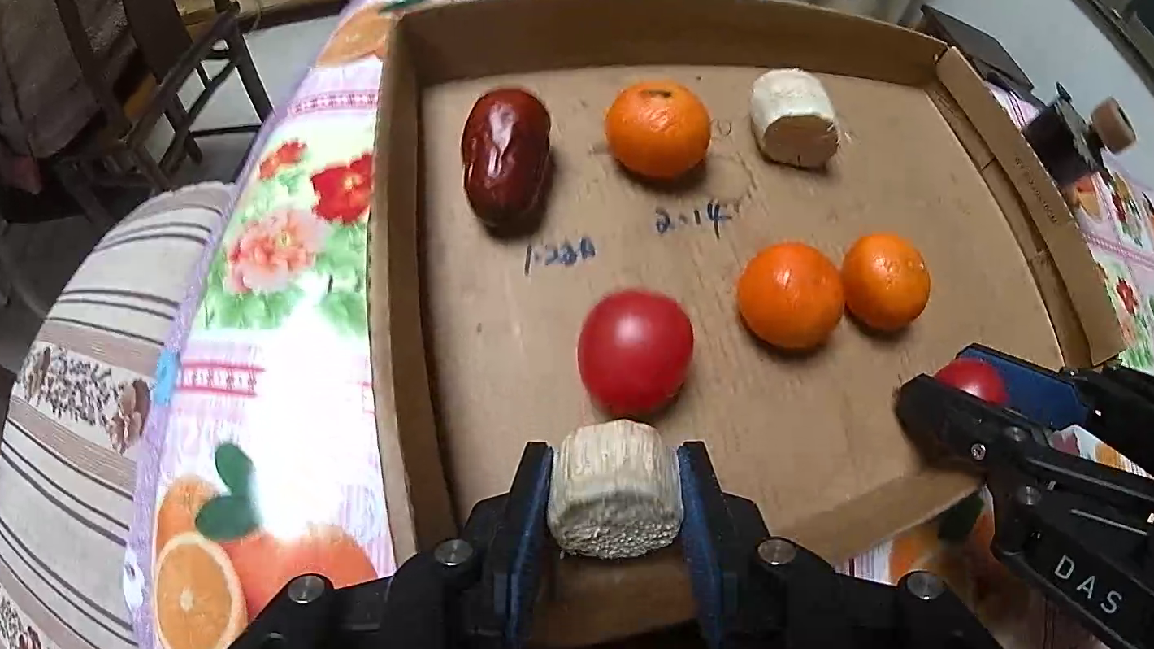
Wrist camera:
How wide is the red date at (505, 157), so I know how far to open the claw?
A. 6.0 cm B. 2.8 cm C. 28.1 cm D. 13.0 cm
B.

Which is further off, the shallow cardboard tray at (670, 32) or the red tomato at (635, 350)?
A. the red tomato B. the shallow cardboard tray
B.

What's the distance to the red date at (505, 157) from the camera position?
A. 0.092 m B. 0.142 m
B.

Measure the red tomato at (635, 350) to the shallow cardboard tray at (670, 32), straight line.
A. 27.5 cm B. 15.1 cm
B.

